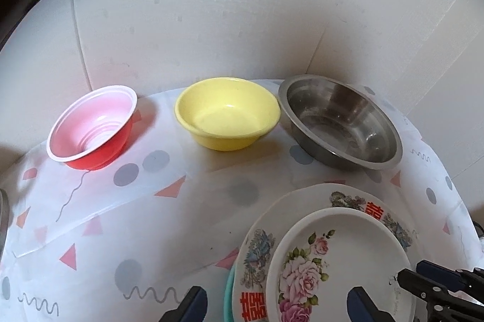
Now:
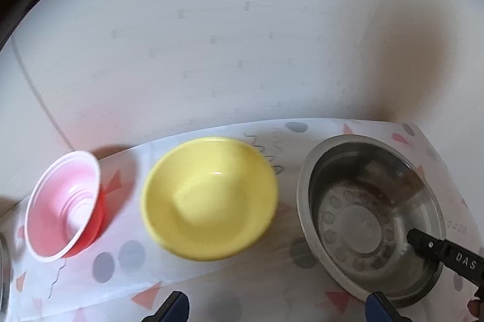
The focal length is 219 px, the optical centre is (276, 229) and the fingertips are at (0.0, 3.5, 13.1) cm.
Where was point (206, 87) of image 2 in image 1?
[212, 50]
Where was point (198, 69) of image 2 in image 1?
[210, 35]
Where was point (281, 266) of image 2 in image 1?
[284, 162]
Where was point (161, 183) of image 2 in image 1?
[186, 105]
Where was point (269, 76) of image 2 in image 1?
[260, 46]
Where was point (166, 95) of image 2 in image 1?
[182, 54]
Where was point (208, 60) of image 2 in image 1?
[218, 30]
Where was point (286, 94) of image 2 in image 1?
[271, 61]
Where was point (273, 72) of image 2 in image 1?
[262, 43]
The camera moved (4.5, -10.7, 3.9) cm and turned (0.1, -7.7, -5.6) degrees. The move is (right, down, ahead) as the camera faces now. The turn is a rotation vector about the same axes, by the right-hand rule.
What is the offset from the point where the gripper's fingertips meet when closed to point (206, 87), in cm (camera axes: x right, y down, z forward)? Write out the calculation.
Match in image 1: (212, 50)
Lens distortion: noticeable, but triangulation still works here
Without the rotation = (212, 50) rotated by (-0.1, 7.7, 5.6) degrees = (260, 51)
Parallax in x = 260 - 206 = 54 px
Pixels from centre = 260 - 276 = -16 px
Depth = (focal length * move right - pixels from centre * move ahead) / parallax = (219 * 4.5 - (-16) * 3.9) / 54 = (985.5 - (-62.4)) / 54 = 1047.9 / 54 = 19.4 cm
Right of the camera: about -7.7 cm
Down from the camera: about -15.6 cm
From the fingertips = (right, down, depth) - fingertips = (-7.7, -15.6, 19.4) - (0.0, 3.5, 13.1) = (-7.7, -19.1, 6.3) cm
Would the fingertips close on that exact spot? no
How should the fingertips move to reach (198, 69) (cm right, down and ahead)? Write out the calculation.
Match in image 1: (210, 35)
Lens distortion: noticeable, but triangulation still works here
Without the rotation = (210, 35) rotated by (-0.1, 7.7, 5.6) degrees = (260, 37)
Parallax in x = 260 - 198 = 62 px
Pixels from centre = 260 - 276 = -16 px
Depth = (focal length * move right - pixels from centre * move ahead) / parallax = (219 * 4.5 - (-16) * 3.9) / 62 = (985.5 - (-62.4)) / 62 = 1047.9 / 62 = 16.9 cm
Right of the camera: about -8.0 cm
Down from the camera: about -16.5 cm
From the fingertips = (right, down, depth) - fingertips = (-8.0, -16.5, 16.9) - (0.0, 3.5, 13.1) = (-8.0, -20.0, 3.8) cm
Would the fingertips close on that exact spot? no
